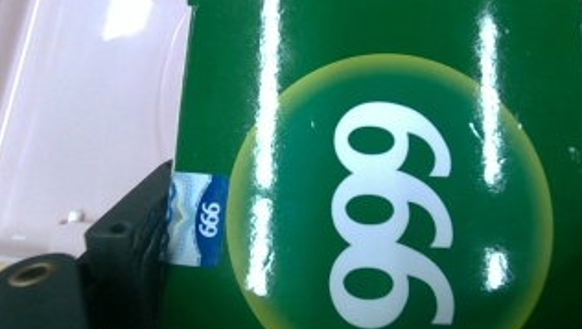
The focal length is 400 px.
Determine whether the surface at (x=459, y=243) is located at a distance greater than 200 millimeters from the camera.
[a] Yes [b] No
[b] No
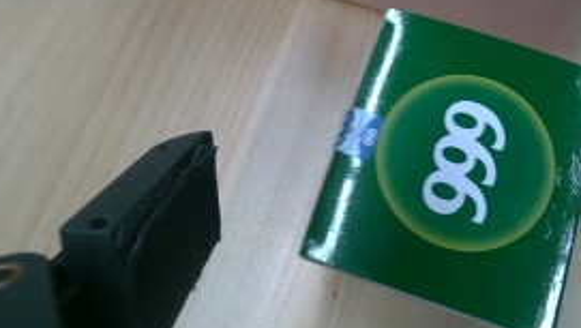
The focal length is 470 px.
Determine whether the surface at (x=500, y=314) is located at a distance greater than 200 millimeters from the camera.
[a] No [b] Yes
[a] No
